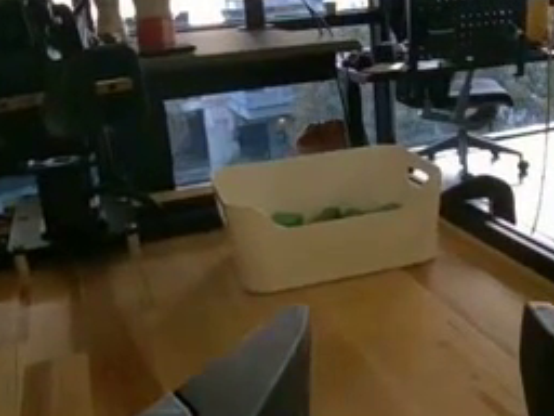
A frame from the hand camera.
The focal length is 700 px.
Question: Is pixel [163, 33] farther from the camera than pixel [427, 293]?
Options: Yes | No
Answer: Yes

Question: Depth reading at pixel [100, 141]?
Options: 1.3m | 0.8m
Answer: 0.8m

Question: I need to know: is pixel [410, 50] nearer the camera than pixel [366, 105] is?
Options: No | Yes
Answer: Yes

